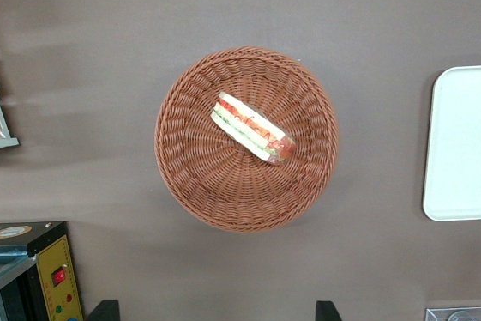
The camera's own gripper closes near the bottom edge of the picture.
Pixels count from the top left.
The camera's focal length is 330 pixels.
required lateral move for the basket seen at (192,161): left
remaining stroke from the fingertips to the basket: 43.6 cm
hand-cam up/down offset from the gripper's centerline to the basket: up 4.7 cm
